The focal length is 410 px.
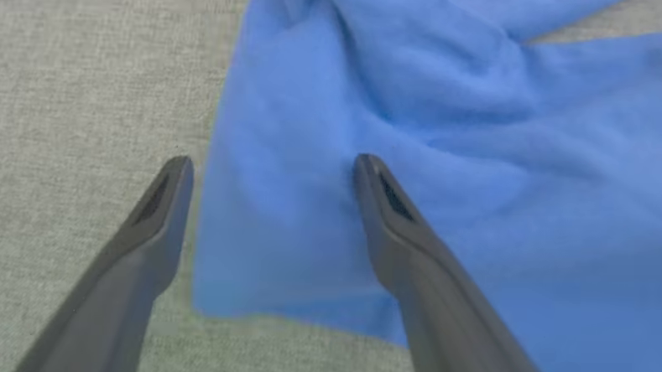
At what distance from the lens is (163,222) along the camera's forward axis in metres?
0.08

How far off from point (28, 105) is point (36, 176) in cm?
2.6

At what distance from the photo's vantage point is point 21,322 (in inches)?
4.54

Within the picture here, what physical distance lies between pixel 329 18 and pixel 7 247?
0.12m

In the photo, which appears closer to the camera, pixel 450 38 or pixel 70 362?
pixel 70 362

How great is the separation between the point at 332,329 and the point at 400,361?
2.0cm

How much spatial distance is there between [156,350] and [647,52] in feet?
0.57

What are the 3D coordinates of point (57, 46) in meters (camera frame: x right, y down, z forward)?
(-0.096, -0.049, 0.126)

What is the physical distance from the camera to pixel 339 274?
0.371 ft

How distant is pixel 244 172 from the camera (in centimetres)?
11.0

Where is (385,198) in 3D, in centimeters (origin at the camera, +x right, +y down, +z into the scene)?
(1.1, 0.2, 9.2)

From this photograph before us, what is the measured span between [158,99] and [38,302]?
0.07 metres

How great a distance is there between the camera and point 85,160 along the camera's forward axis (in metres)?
0.12

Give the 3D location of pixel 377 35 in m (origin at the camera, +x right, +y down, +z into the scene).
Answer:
(0.013, -0.043, 0.117)

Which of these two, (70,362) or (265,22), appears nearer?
(70,362)

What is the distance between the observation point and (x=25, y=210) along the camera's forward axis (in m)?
0.12

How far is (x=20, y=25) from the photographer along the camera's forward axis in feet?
0.41

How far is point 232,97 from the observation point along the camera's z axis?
11.3cm

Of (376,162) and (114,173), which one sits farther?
(114,173)

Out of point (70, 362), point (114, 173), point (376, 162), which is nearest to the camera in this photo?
point (70, 362)

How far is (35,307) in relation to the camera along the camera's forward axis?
0.12 metres

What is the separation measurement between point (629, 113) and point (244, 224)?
11.4 centimetres

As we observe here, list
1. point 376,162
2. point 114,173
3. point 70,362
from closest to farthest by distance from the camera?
point 70,362, point 376,162, point 114,173
